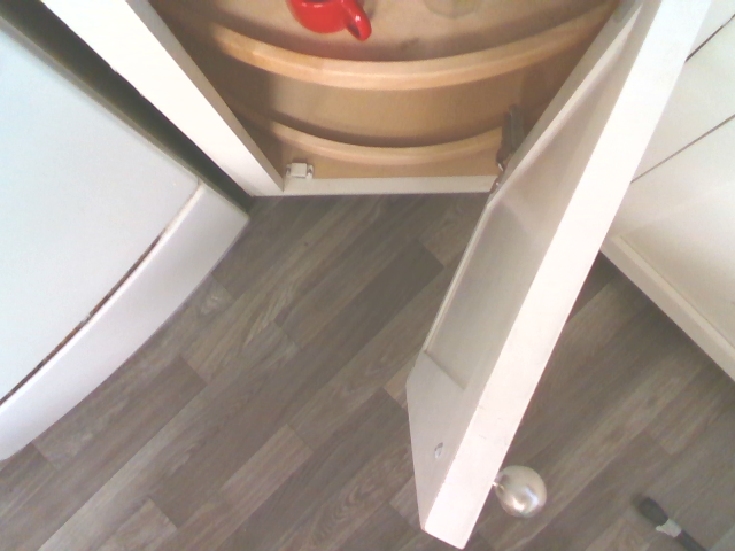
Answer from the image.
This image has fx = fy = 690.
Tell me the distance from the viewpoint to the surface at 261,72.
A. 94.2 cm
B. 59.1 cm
A

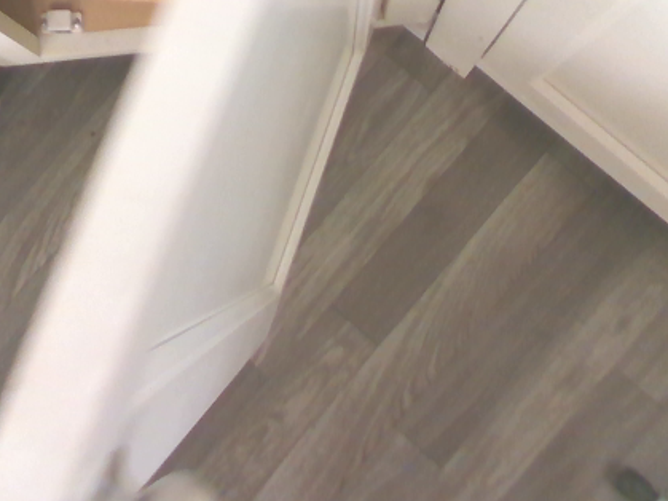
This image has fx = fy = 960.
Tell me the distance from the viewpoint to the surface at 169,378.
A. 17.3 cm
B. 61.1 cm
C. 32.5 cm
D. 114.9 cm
C

